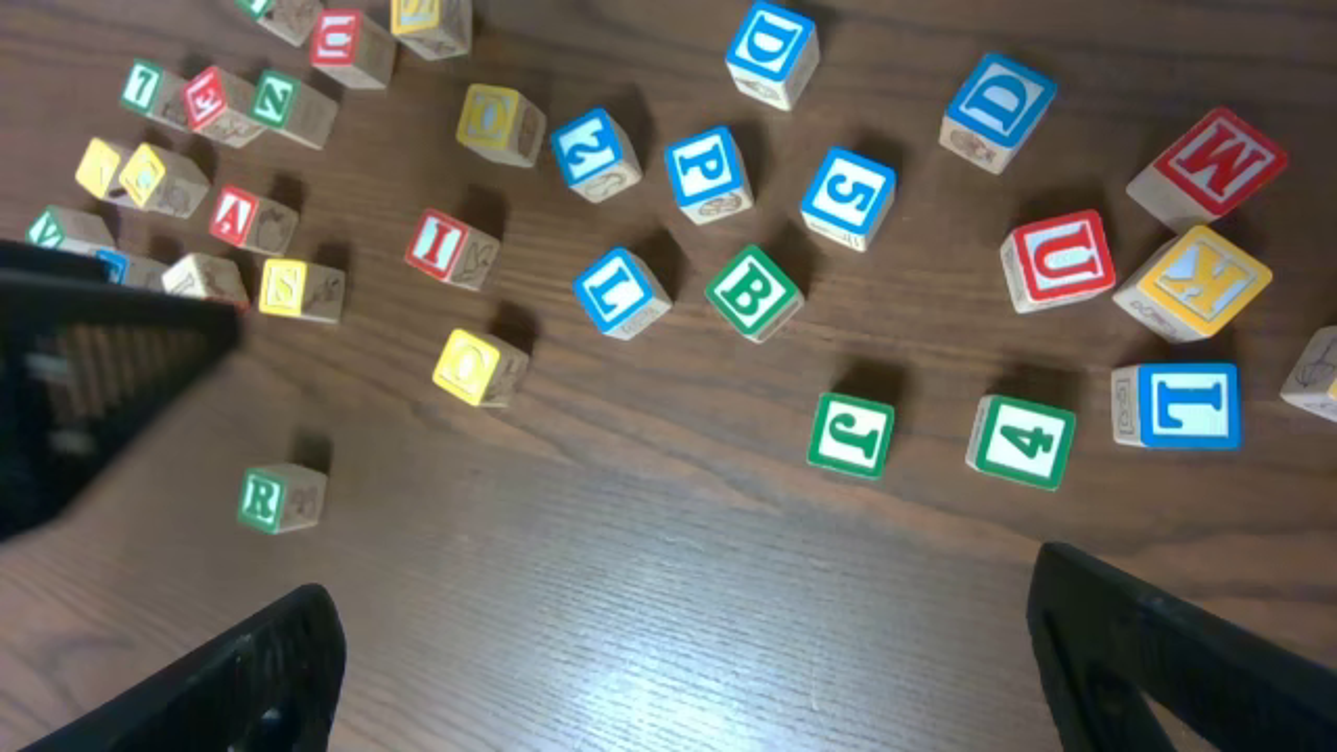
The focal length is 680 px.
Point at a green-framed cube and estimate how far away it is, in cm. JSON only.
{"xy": [857, 420], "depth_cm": 27.4}
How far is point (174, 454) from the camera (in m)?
0.429
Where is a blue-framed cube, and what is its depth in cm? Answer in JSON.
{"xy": [851, 195], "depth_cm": 27.9}
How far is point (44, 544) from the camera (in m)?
0.462
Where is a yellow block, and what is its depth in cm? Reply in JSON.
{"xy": [1204, 280], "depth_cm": 24.0}
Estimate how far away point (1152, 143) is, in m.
0.273
